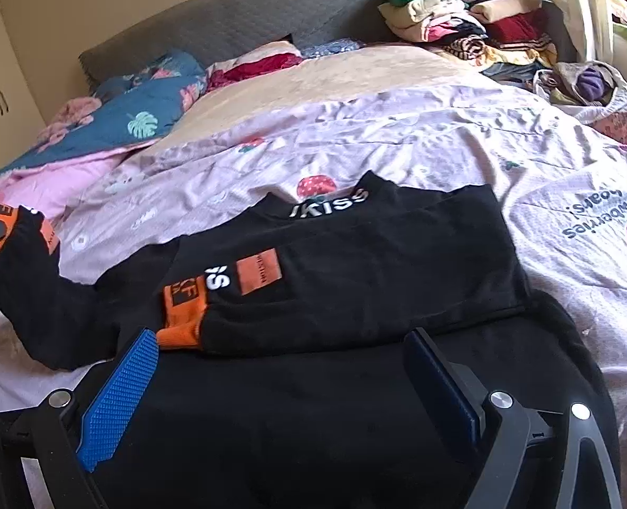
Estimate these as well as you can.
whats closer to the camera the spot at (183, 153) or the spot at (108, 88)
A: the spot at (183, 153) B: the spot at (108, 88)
A
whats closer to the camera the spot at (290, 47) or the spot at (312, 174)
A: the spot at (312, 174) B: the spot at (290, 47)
A
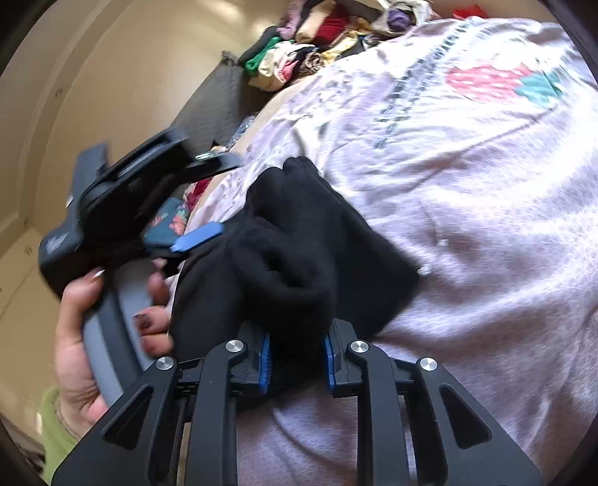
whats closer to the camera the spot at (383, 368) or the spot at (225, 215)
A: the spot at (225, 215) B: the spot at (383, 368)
B
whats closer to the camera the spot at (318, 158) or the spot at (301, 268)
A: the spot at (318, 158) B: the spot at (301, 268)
B
